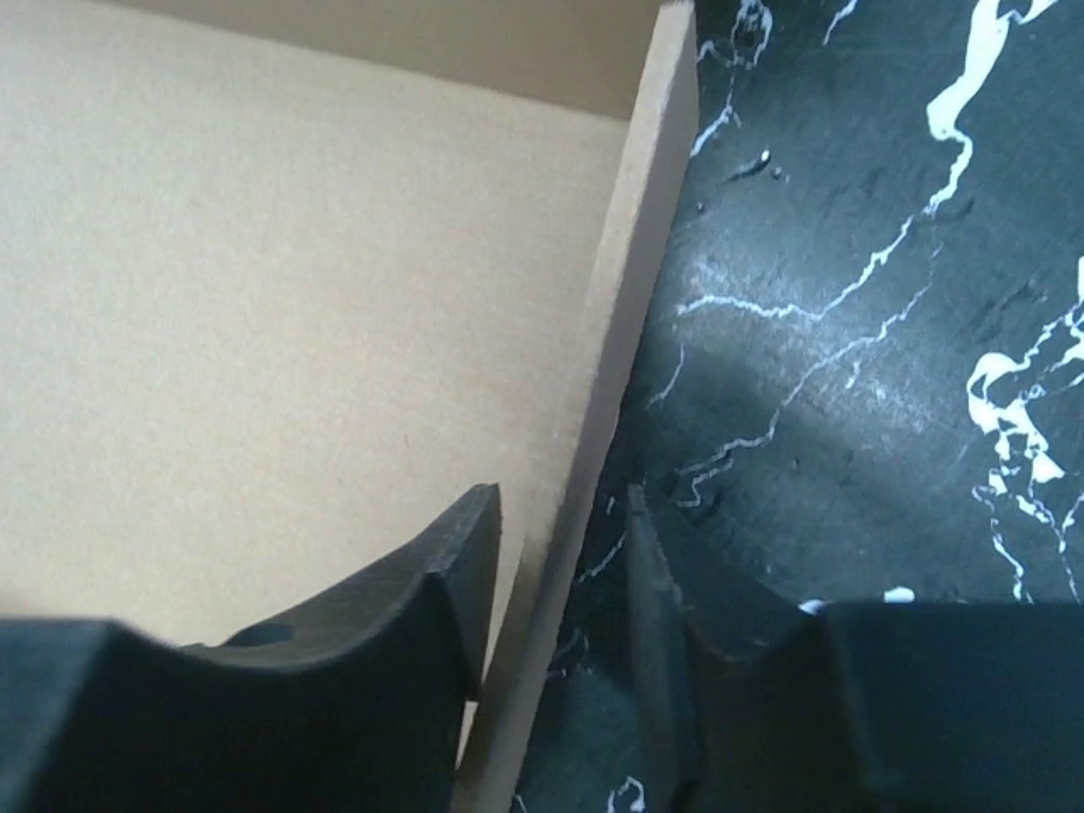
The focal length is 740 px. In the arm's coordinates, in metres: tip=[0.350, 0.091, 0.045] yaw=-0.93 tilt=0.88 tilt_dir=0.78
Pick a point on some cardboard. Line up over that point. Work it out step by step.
Cardboard: at (275, 232)
Going straight down, the gripper lands at: (558, 501)
Offset right in the picture ≈ -0.079 m
Offset up in the picture ≈ 0.064 m
Picture right, in the arm's axes = (cos(yaw), sin(yaw)) = (cos(-0.93), sin(-0.93)) = (0.598, -0.802)
Picture up, in the arm's axes = (-sin(yaw), cos(yaw)) = (0.802, 0.598)
Move = offset right × picture right + offset up × picture up = -0.079 × (0.598, -0.802) + 0.064 × (0.802, 0.598) = (0.004, 0.102) m
Target = tip + move = (0.350, 0.091) + (0.004, 0.102) = (0.354, 0.193) m
Length of the move = √(0.004² + 0.102²) = 0.102 m
Already lined up (within 0.02 m)? 0.102 ≥ 0.02, so no
